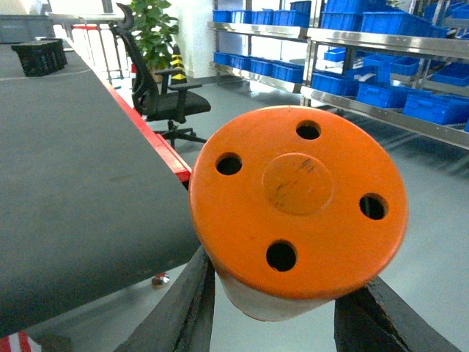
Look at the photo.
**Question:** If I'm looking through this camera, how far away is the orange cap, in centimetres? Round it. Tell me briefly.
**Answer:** The depth is 6 cm.

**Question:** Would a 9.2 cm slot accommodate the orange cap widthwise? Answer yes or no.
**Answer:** yes

